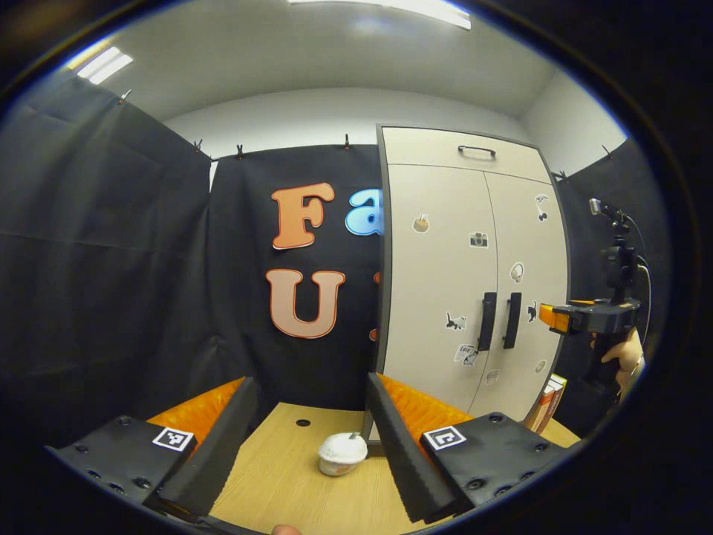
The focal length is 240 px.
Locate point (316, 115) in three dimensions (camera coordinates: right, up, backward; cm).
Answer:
(-29.2, 163.0, -179.4)

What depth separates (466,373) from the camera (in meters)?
0.50

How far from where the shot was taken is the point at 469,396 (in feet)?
1.63

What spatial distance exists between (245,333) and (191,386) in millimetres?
402

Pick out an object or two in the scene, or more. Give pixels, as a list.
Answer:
- light wooden table [280,483]
- small white lidded cup [342,453]

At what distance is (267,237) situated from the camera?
1023mm

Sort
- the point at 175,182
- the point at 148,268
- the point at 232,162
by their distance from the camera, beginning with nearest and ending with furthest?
the point at 148,268
the point at 175,182
the point at 232,162

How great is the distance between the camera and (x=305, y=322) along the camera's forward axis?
0.99 meters

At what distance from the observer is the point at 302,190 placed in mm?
1044

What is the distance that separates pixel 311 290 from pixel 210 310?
0.48 metres

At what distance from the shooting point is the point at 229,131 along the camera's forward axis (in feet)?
5.70

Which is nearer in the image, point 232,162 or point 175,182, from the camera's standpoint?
point 175,182

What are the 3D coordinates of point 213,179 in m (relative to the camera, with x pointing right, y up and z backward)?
(-0.727, 0.542, -1.006)

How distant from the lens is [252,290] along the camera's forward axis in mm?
1015

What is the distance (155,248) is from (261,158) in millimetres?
789

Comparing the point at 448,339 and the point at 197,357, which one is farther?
the point at 197,357

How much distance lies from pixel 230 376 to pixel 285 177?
3.801ft

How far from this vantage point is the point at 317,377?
0.99 metres
